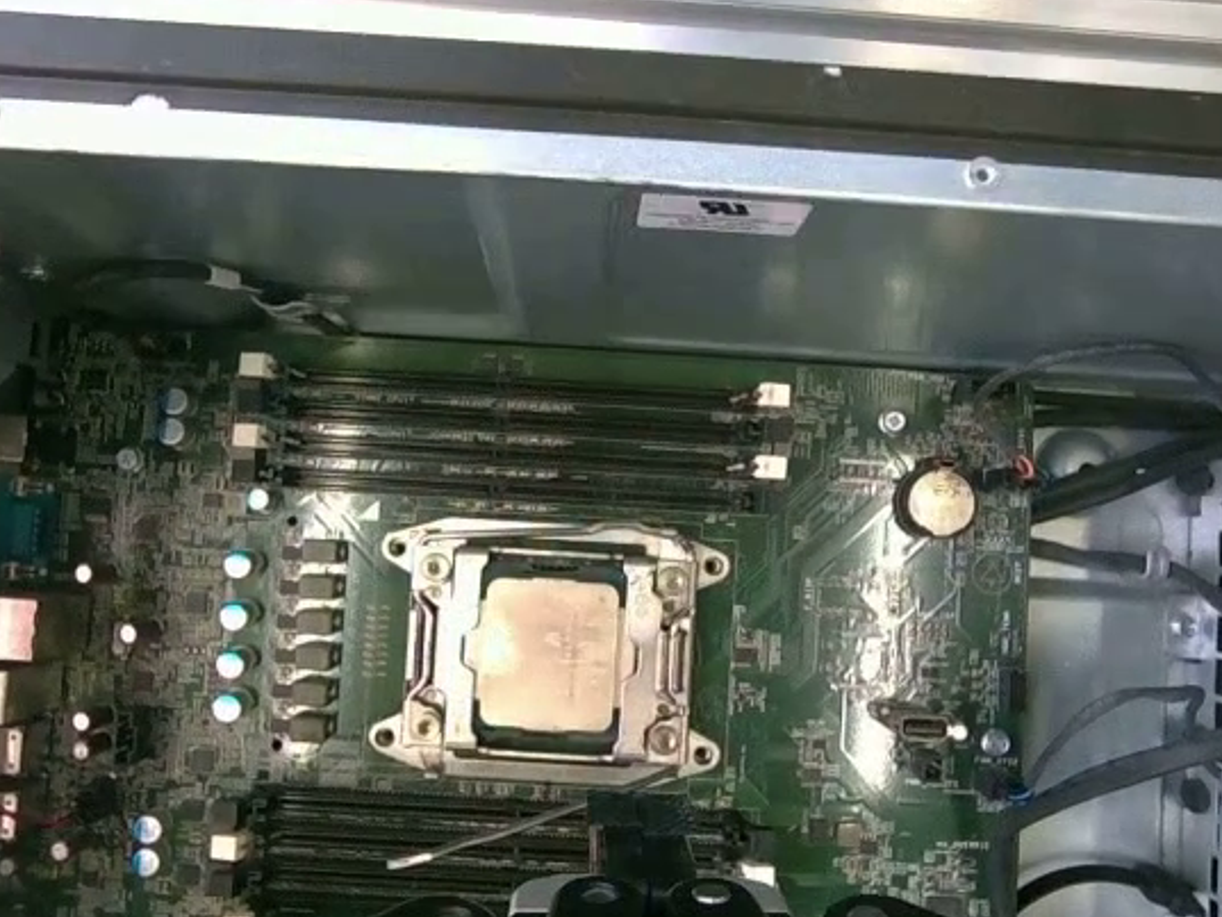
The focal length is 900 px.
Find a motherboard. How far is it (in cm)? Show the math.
Location: (383, 597)
Endpoints: (51, 672), (1022, 694)
Apparent size = sqrt((1022 - 51)^2 + (694 - 672)^2) = 971 px
Physical size: about 29.0 cm
Distance = focal length * physical size / apparent size = 900 * 29.0 / 971 = 26.9 cm
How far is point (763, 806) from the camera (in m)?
0.27
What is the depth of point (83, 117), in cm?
12.4
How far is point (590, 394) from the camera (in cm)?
27.1
